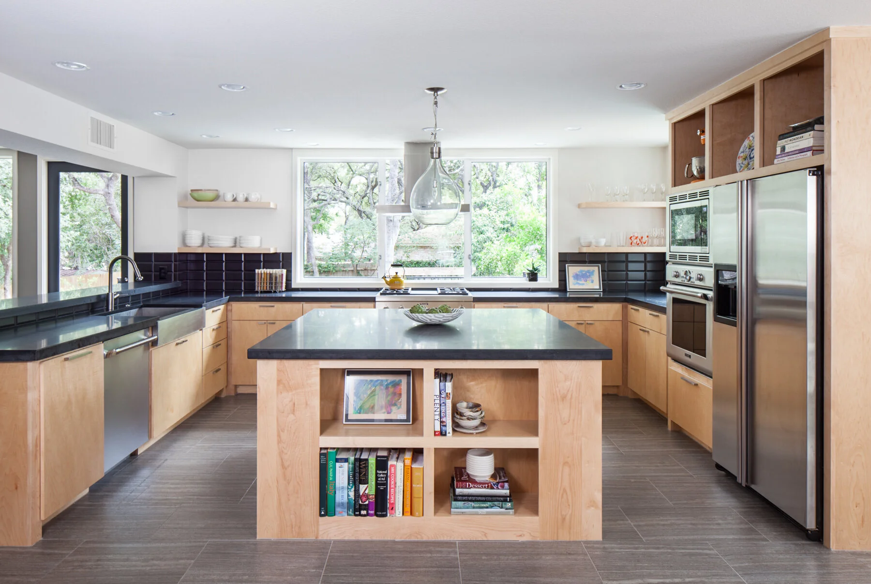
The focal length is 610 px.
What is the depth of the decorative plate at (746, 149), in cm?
355.9
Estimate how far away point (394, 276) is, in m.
6.107
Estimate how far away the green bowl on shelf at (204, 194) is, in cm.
605.5
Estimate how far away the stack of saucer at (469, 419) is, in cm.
282.0
